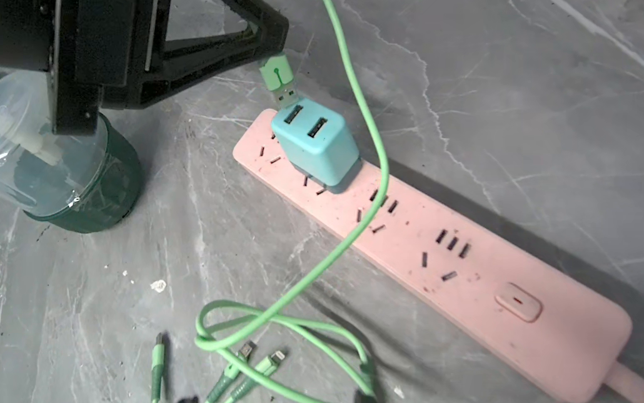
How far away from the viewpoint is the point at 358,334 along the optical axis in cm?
24.7

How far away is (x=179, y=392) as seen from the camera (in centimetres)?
26.3

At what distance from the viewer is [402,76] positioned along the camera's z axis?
1.015 ft

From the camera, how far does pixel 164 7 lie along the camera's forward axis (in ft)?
0.486

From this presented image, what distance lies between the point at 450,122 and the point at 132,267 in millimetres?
250

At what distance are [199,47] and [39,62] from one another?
0.064m

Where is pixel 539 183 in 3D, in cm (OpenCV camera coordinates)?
(11.8, -1.0, 25.3)

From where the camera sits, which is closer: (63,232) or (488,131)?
(488,131)

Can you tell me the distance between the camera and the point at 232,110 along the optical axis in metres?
0.349

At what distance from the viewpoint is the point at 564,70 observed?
275 millimetres

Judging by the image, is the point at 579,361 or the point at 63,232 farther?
the point at 63,232

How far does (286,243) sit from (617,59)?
0.721ft

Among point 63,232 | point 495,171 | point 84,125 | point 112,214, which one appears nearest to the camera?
point 84,125

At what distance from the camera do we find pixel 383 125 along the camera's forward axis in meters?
0.298

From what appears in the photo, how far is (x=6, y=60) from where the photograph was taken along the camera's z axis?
0.407ft

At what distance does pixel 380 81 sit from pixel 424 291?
0.156 meters

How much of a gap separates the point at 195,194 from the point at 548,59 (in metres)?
0.254

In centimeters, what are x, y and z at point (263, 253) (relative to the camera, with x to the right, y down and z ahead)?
(-4.0, 3.2, 28.5)

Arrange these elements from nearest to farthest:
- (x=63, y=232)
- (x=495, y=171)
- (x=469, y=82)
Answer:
1. (x=495, y=171)
2. (x=469, y=82)
3. (x=63, y=232)

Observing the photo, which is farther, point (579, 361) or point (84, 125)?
point (579, 361)

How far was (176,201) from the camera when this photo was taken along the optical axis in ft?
1.075

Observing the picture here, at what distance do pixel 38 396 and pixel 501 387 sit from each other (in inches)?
12.12

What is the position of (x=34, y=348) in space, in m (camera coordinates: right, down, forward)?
(-0.229, 0.109, 0.311)
